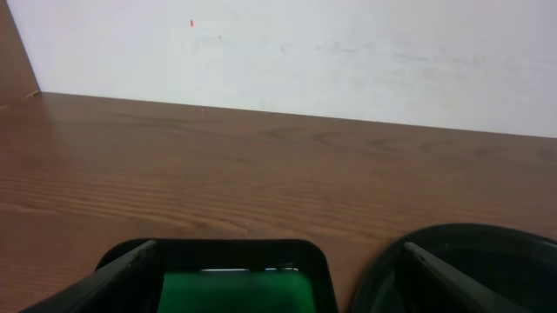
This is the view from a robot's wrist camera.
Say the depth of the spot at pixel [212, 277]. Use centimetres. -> 26.5cm
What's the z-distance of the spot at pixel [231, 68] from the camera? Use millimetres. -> 560mm
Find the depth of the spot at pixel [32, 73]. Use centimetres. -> 57.5cm
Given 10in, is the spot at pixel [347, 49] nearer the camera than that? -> Nope
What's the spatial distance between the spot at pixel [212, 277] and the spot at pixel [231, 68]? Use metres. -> 0.415m
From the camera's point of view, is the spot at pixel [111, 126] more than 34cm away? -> Yep
